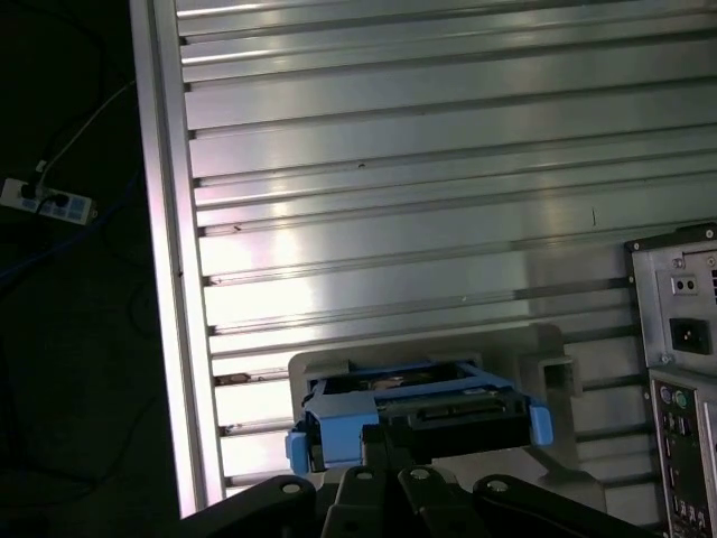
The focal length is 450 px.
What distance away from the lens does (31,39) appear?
1201 mm

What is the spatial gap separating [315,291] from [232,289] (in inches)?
2.62

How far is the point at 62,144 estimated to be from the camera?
118.7 cm

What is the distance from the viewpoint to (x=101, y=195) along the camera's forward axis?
118.3 centimetres

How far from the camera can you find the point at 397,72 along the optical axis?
0.365 meters

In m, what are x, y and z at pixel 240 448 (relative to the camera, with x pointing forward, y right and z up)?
(0.351, -0.092, -0.137)

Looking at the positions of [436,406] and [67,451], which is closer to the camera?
[436,406]

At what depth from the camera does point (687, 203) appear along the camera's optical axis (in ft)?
1.189

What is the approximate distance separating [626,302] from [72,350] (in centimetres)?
127.5

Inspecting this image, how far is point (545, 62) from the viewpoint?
1.201 feet

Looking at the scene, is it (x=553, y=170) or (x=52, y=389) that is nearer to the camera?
(x=553, y=170)

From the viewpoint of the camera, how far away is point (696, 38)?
36.8 cm

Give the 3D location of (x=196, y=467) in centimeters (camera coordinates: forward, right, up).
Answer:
(35.1, -12.7, -15.3)

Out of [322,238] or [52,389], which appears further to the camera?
[52,389]

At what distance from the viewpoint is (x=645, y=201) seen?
362 mm

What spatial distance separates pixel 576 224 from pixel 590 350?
0.103 meters

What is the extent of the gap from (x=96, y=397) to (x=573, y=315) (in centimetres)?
121.2

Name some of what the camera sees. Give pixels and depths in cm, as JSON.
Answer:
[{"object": "disk", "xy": [420, 405], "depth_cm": 21.2}]
